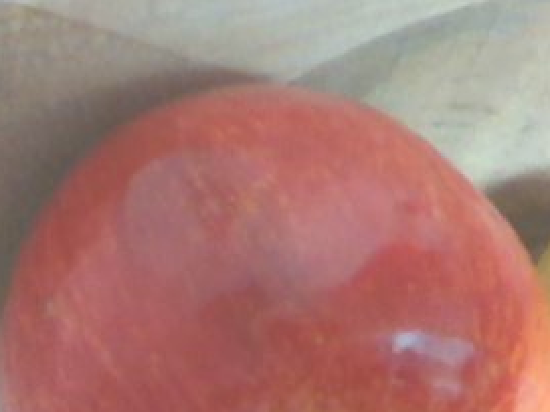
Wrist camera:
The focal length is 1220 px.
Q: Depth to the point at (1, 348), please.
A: about 0.17 m
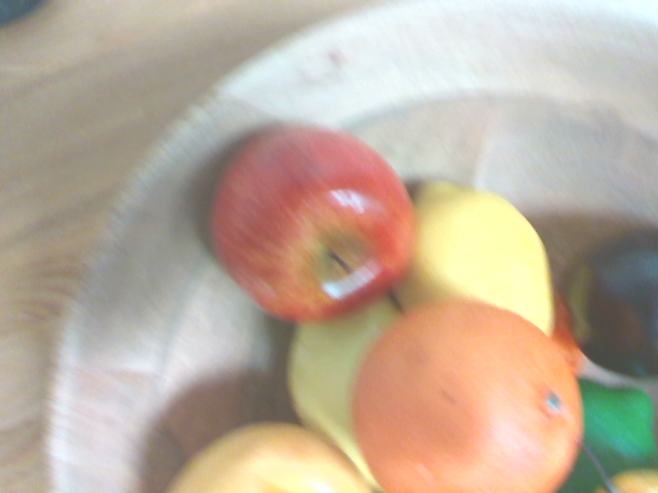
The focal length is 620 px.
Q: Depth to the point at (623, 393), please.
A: about 0.25 m
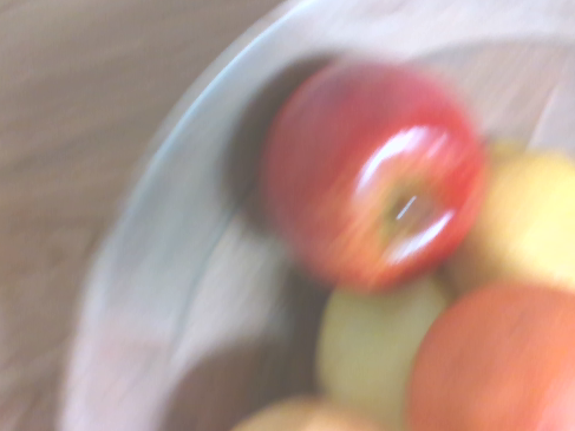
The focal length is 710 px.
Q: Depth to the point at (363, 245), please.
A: about 0.23 m
